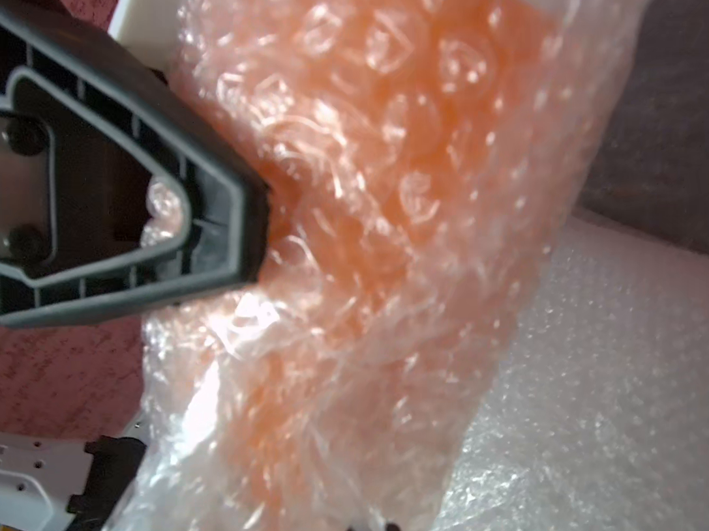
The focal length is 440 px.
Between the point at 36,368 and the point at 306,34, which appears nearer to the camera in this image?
the point at 306,34

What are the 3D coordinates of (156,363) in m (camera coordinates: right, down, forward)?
(-0.040, 0.019, 0.088)

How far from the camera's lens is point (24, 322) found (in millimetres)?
102

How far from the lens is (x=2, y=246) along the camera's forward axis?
100 mm

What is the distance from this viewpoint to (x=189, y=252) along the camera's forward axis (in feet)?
0.242

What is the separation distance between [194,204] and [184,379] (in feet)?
0.101

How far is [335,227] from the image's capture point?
70 mm

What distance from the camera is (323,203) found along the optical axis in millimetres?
71

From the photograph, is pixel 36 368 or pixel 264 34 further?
pixel 36 368

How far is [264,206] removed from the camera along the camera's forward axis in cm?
6.7

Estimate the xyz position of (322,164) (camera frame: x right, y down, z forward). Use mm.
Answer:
(-5, -14, 71)

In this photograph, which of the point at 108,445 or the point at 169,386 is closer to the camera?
the point at 169,386

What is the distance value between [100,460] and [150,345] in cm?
38.7

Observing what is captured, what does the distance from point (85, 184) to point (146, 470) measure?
62mm

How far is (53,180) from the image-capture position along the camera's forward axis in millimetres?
101

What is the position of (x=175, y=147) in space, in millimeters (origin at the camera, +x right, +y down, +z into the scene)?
(-29, -17, 74)

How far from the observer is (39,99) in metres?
0.096

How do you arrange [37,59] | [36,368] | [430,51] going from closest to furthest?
[430,51]
[37,59]
[36,368]

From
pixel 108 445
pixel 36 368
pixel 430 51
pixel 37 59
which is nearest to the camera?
pixel 430 51

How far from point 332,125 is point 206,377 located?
4.6 centimetres

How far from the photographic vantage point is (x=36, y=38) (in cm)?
8.8

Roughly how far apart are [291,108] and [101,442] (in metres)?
0.445
